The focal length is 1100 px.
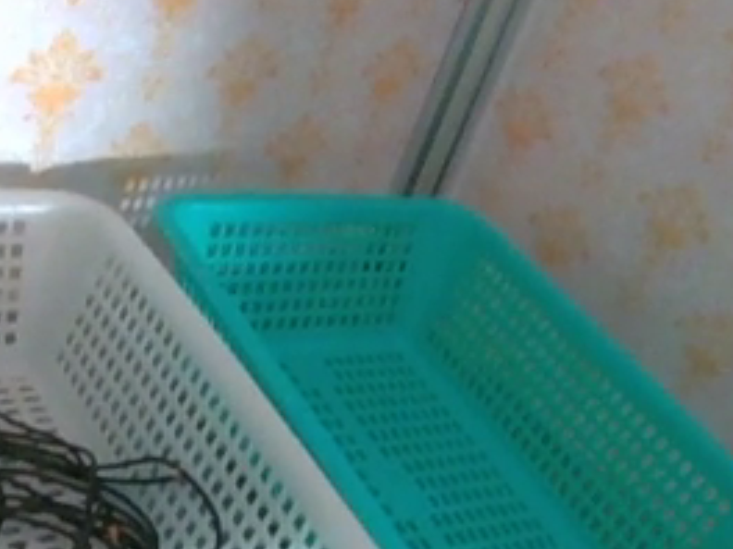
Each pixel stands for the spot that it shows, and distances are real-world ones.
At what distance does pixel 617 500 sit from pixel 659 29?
32.3 centimetres

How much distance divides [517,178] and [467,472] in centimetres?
26.1

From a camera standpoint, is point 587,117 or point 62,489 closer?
point 62,489

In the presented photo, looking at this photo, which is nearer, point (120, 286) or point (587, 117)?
point (120, 286)

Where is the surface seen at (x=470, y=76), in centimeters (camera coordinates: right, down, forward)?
(7.8, -15.2, 85.6)

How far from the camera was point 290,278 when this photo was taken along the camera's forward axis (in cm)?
74.4

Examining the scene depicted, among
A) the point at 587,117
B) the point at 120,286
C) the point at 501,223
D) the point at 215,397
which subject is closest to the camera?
the point at 215,397

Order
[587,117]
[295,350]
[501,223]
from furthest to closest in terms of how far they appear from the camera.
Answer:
1. [501,223]
2. [587,117]
3. [295,350]

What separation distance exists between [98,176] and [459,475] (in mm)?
303

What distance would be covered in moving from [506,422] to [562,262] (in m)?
0.160

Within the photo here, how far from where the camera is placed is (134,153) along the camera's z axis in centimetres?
71.1

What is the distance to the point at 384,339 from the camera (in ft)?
2.646

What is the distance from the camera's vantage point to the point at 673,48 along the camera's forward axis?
765 millimetres

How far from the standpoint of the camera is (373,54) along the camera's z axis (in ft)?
2.660

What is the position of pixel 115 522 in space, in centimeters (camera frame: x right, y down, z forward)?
(-12.7, 12.5, 53.6)

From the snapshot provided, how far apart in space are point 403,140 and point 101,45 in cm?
31.6

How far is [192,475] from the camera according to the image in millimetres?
539

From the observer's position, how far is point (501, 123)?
0.869 m

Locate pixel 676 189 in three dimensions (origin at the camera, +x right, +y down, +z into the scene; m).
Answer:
(0.212, -0.058, 0.777)

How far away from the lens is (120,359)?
589 millimetres

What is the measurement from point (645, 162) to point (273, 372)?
0.361m

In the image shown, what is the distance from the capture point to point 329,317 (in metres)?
0.780

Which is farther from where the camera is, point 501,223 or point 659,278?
point 501,223
